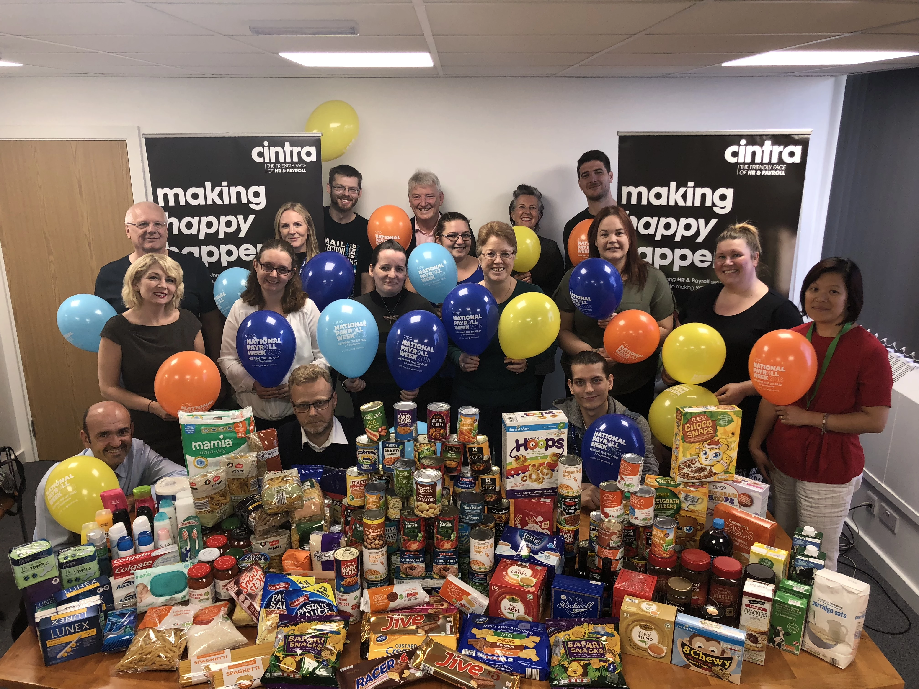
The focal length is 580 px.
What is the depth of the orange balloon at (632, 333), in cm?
291.6
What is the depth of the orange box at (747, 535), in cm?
182.7
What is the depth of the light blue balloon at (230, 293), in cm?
350.2
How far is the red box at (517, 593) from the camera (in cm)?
171.0
